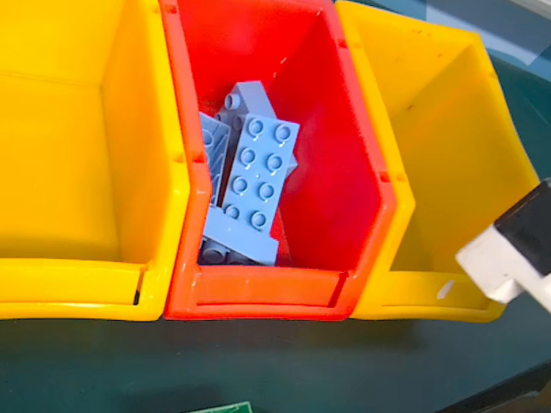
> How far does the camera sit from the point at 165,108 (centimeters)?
25.6
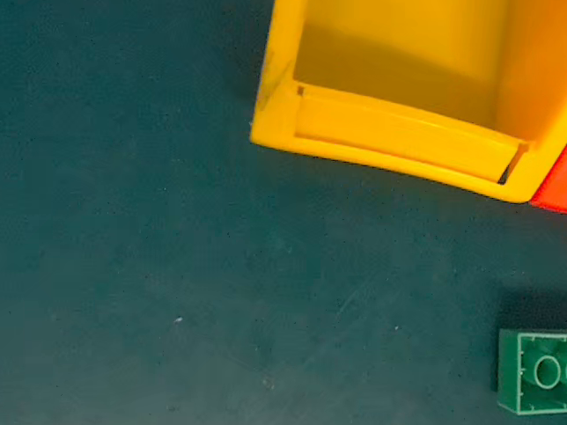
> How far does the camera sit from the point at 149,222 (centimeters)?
25.8
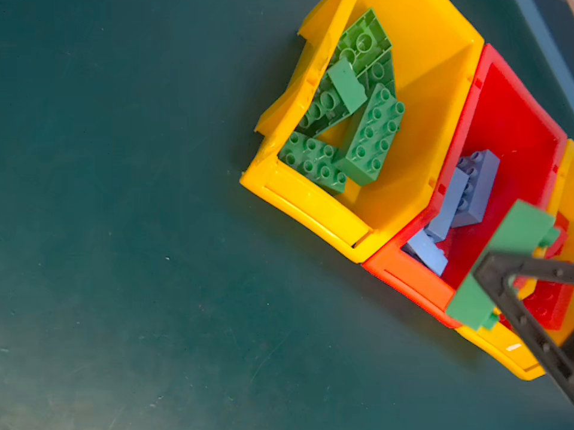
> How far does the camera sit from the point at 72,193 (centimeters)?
26.2
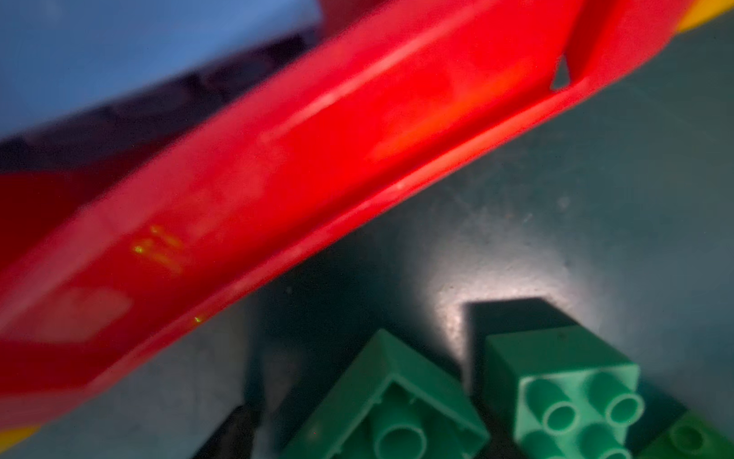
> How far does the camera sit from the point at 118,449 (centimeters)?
9.6
